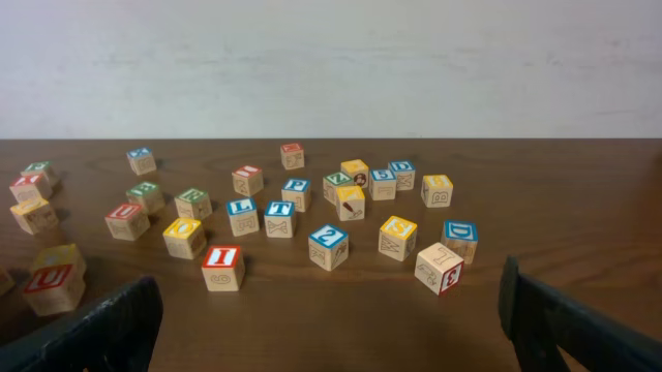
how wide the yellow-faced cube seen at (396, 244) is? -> 38 mm.
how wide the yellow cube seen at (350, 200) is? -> 33 mm.
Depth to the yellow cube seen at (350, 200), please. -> 398 mm.
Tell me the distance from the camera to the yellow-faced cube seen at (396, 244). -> 341 mm.
